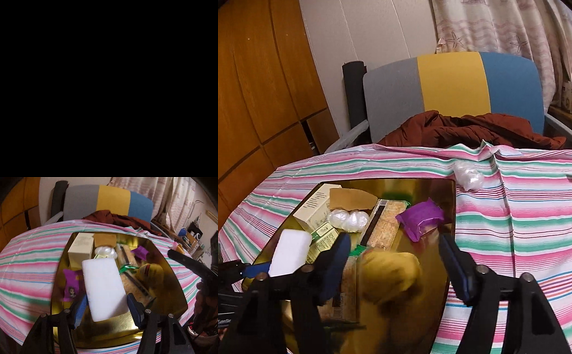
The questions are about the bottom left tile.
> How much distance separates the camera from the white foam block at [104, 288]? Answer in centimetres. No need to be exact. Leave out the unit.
12
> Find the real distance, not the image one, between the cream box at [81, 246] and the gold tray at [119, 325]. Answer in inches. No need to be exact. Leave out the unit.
7
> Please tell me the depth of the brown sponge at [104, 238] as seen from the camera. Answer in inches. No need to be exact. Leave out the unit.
8
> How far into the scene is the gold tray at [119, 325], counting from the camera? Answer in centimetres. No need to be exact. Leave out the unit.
13
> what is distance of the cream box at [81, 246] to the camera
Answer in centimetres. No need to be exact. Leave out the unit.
18
